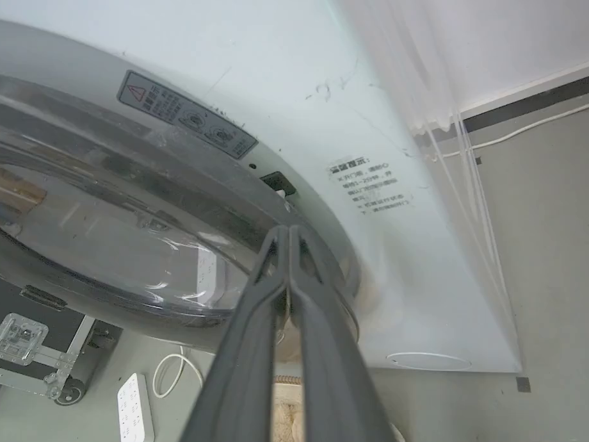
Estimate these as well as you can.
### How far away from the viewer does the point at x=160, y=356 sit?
I'd say 100cm.

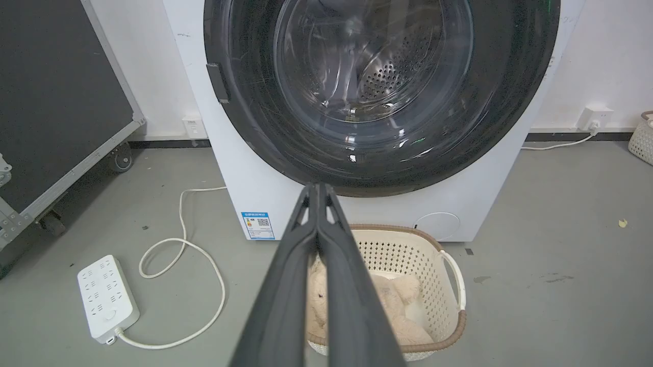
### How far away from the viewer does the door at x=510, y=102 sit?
I'd say 37cm.

